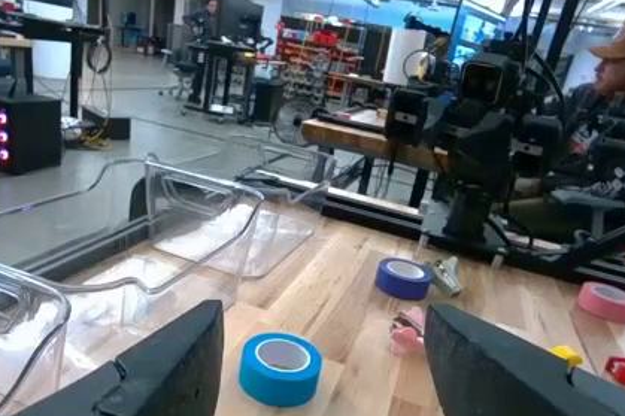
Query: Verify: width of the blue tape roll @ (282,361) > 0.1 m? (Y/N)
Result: N
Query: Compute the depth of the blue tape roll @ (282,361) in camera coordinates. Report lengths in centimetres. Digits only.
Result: 37.1
